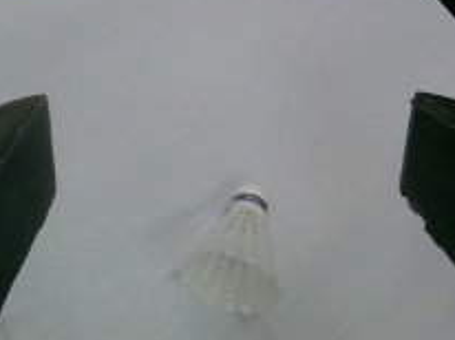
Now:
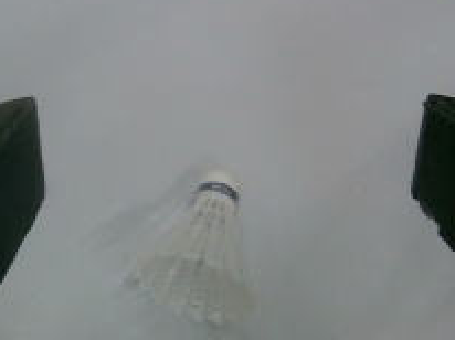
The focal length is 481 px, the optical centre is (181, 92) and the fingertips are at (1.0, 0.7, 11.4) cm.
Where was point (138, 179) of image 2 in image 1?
[181, 188]
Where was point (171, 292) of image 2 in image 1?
[207, 286]
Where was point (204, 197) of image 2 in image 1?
[238, 206]
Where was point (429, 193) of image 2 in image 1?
[416, 189]
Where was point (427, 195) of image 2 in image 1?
[414, 191]
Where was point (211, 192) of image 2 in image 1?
[245, 202]
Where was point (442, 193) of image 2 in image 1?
[428, 188]
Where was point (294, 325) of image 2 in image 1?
[313, 321]
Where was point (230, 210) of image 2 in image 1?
[261, 217]
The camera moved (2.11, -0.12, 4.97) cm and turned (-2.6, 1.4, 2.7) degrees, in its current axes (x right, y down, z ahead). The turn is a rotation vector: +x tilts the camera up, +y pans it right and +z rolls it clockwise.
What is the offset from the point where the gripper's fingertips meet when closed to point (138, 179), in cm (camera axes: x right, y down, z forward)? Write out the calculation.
In image 1: (181, 188)
Lens distortion: small
Without the rotation = (181, 188) rotated by (2.6, -1.4, -2.7) degrees = (173, 166)
Shift in x = 173 - 138 = 35 px
Pixels from centre = 173 - 181 = -8 px
Depth = (focal length · move right - pixels from centre · move ahead) / shift = (481 · 2.11 - (-8) · 4.97) / 35 = (1014.91 - (-39.76)) / 35 = 1054.67 / 35 = 30.1 cm
Right of the camera = (x - centre x) · depth / focal length = (138 - 181) · 30.1 / 481 = -2.7 cm
Down from the camera = (y - centre y) · depth / focal length = (179 - 92) · 30.1 / 481 = 5.4 cm
From the fingertips = (right, down, depth) - fingertips = (-2.7, 5.4, 30.1) - (1.0, 0.7, 11.4) = (-3.7, 4.7, 18.7) cm
Between the fingers? no
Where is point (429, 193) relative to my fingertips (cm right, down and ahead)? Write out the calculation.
In image 1: (416, 189)
Lens distortion: small
Without the rotation = (416, 189) rotated by (2.6, -1.4, -2.7) degrees = (404, 155)
Shift in y = 155 - 193 = -38 px
Pixels from centre = 155 - 92 = 63 px
Depth = (focal length · move down - pixels from centre · move ahead) / shift = (481 · (-0.12) - 63 · 4.97) / (-38) = (-57.72 - 313.11) / (-38) = -370.83 / (-38) = 9.8 cm
Right of the camera = (x - centre x) · depth / focal length = (429 - 181) · 9.8 / 481 = 5.1 cm
Down from the camera = (y - centre y) · depth / focal length = (193 - 92) · 9.8 / 481 = 2.1 cm
From the fingertips = (right, down, depth) - fingertips = (5.1, 2.1, 9.8) - (1.0, 0.7, 11.4) = (4.1, 1.4, -1.6) cm
Between the fingers? maybe
